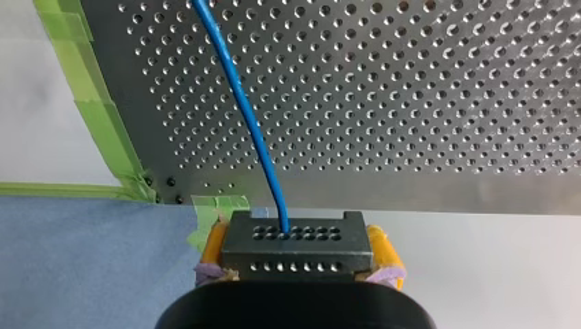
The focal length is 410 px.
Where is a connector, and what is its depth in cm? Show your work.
Pixel: (295, 243)
Edge pixels: (219, 246), (370, 246)
Size in pixels = 370 - 219 = 151 px
True size: about 4.1 cm
Distance = focal length * true size / size in pixels = 410 * 4.1 / 151 = 11.1 cm
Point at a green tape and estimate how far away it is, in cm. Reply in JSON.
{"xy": [103, 124], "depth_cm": 44.4}
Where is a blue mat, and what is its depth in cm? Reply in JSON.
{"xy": [82, 261], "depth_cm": 64.8}
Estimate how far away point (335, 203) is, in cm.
48.6
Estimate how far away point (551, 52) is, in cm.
33.3
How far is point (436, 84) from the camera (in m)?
0.363
